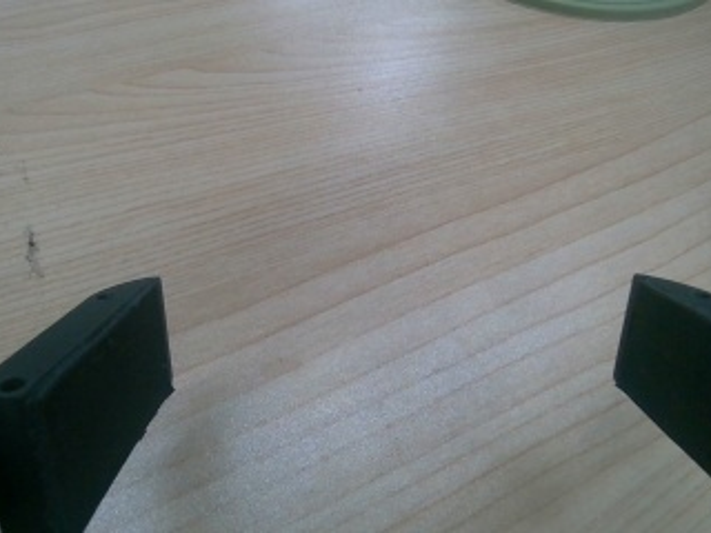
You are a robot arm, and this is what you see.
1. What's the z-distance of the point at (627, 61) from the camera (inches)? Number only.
8.0
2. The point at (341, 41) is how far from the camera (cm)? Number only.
19.6
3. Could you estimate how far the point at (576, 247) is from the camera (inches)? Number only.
5.9
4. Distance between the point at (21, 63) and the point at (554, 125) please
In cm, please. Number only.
19.8
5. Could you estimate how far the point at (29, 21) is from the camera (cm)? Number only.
18.7
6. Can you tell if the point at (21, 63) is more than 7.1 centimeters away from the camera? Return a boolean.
True
